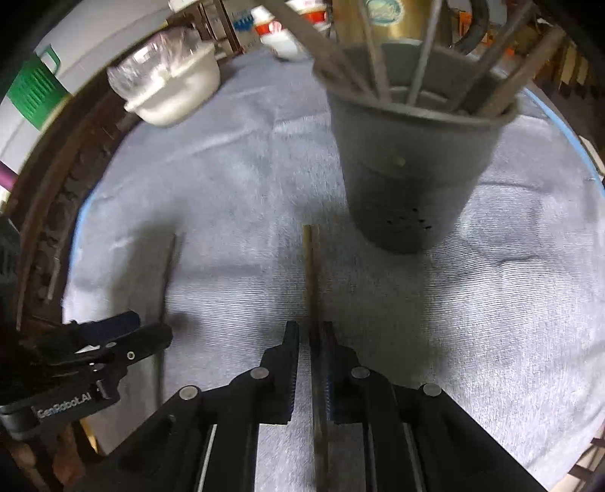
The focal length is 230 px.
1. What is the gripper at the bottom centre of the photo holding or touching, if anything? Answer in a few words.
Possibly a thin stick between its jaws
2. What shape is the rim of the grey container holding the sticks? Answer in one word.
Round
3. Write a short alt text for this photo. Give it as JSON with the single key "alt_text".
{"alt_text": "Wrist-camera view of a black robot gripper over a grey cloth-covered table, with thin sticks and a grey container of utensils."}
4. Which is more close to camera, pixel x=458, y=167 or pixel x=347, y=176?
pixel x=458, y=167
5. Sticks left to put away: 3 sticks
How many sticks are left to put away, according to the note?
There are 3 sticks left to put away.
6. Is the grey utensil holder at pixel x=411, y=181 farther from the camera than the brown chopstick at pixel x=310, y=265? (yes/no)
no
